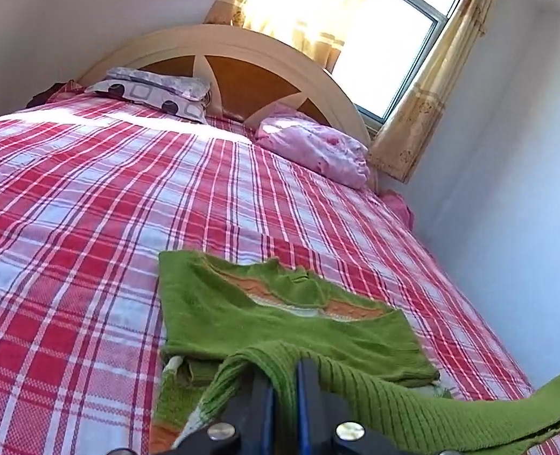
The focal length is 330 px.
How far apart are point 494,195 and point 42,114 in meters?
2.362

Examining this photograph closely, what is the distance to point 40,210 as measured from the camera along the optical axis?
401mm

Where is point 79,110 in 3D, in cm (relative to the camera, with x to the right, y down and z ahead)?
(-68.1, -43.2, 93.4)

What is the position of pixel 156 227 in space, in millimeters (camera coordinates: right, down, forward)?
(-191, -4, 488)

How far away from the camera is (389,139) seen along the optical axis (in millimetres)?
1862

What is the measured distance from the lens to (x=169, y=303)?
12.96 inches

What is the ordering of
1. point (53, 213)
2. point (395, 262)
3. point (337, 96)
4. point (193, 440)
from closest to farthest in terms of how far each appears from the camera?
1. point (193, 440)
2. point (53, 213)
3. point (395, 262)
4. point (337, 96)

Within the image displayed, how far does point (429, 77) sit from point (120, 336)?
6.820 ft

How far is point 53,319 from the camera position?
0.853 ft

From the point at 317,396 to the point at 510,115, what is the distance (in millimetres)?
2515

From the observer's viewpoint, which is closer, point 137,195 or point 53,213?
point 53,213

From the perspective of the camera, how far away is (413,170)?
6.565 ft

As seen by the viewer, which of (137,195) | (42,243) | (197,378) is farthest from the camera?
(137,195)

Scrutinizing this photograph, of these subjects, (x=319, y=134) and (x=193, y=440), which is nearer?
(x=193, y=440)

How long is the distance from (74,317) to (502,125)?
8.293 ft

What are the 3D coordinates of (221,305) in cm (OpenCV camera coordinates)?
(-6.8, 8.8, 36.7)

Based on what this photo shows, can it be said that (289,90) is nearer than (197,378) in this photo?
No

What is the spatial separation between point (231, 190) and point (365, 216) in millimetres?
559

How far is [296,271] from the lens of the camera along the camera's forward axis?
53.6cm

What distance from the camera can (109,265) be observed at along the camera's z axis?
368mm

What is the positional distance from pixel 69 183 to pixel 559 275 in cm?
197.4

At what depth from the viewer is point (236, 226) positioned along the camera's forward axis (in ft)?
1.953

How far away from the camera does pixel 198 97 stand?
1.451 m
